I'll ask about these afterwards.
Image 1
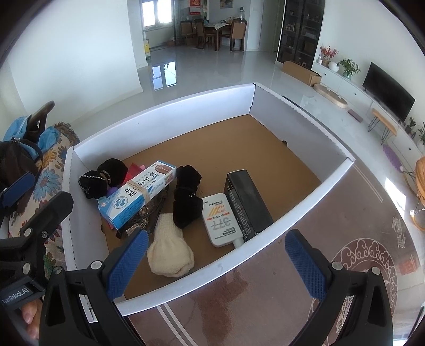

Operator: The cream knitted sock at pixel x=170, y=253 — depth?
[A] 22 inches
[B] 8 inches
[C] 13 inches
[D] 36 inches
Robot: [B] 8 inches
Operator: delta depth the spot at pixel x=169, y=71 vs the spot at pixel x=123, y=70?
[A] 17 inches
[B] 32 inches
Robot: [B] 32 inches
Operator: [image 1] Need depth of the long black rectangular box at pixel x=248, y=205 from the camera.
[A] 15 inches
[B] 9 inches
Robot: [B] 9 inches
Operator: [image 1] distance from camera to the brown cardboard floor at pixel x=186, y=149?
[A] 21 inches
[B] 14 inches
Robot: [B] 14 inches
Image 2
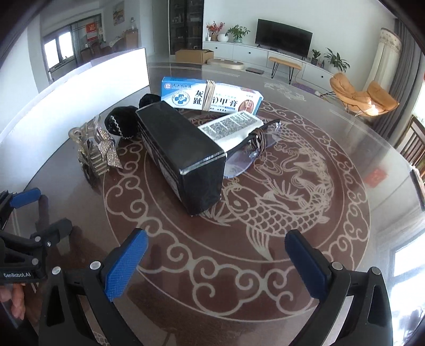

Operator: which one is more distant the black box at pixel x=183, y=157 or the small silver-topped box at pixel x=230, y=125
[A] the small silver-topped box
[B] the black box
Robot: [A] the small silver-topped box
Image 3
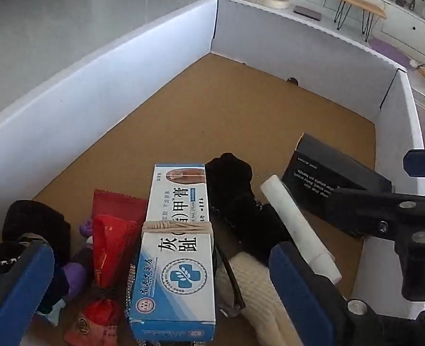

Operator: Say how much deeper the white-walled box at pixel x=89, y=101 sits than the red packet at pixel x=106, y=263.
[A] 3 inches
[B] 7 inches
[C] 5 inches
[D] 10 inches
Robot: [A] 3 inches
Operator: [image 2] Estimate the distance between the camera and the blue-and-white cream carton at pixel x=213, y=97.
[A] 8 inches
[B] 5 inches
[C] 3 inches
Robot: [A] 8 inches
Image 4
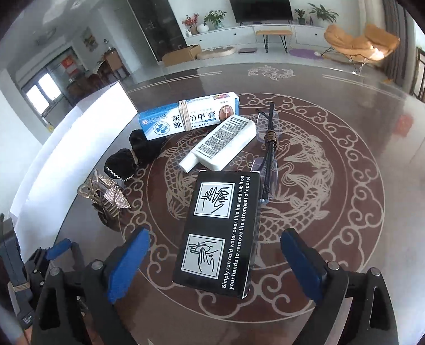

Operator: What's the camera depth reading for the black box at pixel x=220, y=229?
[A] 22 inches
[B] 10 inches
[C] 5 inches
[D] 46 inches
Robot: [C] 5 inches
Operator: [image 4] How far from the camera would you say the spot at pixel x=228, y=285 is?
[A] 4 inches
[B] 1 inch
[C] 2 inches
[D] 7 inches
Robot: [A] 4 inches
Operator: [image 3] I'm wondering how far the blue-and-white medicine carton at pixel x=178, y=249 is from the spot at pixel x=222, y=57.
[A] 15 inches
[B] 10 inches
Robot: [A] 15 inches
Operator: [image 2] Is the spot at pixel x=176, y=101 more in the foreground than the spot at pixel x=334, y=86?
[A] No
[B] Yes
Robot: [B] Yes
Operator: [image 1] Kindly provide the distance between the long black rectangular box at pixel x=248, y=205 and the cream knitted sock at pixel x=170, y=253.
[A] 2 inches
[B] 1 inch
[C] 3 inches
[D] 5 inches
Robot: [D] 5 inches
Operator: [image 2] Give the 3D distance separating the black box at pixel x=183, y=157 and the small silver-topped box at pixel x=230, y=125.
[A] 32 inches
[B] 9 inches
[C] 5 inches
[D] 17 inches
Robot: [C] 5 inches
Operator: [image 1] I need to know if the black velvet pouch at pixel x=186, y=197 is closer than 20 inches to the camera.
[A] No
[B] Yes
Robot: [B] Yes
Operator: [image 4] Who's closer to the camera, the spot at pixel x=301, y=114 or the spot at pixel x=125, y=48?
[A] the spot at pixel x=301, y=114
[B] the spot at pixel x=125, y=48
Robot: [A] the spot at pixel x=301, y=114
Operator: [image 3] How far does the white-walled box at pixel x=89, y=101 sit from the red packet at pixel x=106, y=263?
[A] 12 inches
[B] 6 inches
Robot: [B] 6 inches
